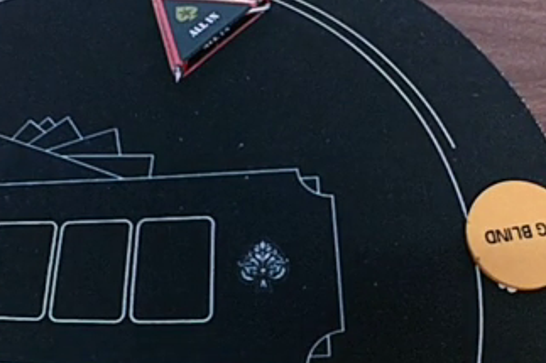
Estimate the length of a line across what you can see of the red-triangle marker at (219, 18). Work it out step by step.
Actual span ~ 6.1 cm
Endpoints: (160, 35), (270, 5)
Span in the image = sqrt((270 - 160)**2 + (35 - 5)**2) = 114 px
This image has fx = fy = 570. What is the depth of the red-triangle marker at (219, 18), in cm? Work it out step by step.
Distance = focal length * actual span / span in the image = 570 * 6.1 / 114 = 30.5 cm
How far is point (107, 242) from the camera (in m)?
0.233
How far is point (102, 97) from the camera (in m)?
0.277
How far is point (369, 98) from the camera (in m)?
0.266
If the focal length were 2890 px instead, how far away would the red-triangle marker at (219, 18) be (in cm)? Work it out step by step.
Distance = focal length * actual span / span in the image = 2890 * 6.1 / 114 = 154.6 cm
